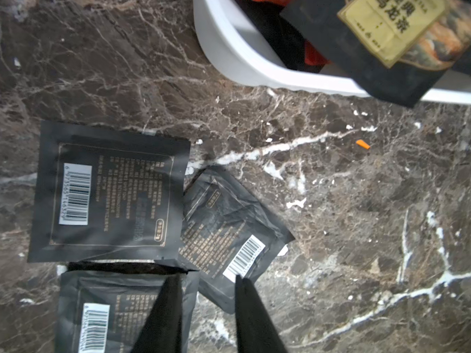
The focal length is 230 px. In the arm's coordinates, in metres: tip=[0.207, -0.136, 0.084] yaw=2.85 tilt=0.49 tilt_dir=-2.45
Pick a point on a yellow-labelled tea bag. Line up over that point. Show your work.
Yellow-labelled tea bag: at (389, 20)
Where the gripper would land: (185, 227)
Gap right in the picture ≈ 0.096 m
Gap up in the picture ≈ 0.115 m
Picture right, in the arm's axes = (cos(yaw), sin(yaw)) = (cos(2.85), sin(2.85)) = (-0.958, 0.287)
Picture up, in the arm's axes = (-sin(yaw), cos(yaw)) = (-0.287, -0.958)
Move = gap right · picture right + gap up · picture up = 0.096 · (-0.958, 0.287) + 0.115 · (-0.287, -0.958) = (-0.125, -0.083) m
Goal = tip + move = (0.207, -0.136) + (-0.125, -0.083) = (0.082, -0.219) m
Length of the move = √((-0.125)² + (-0.083)²) = 0.150 m
Already lined up (within 0.02 m)? 0.150 ≥ 0.02, so no
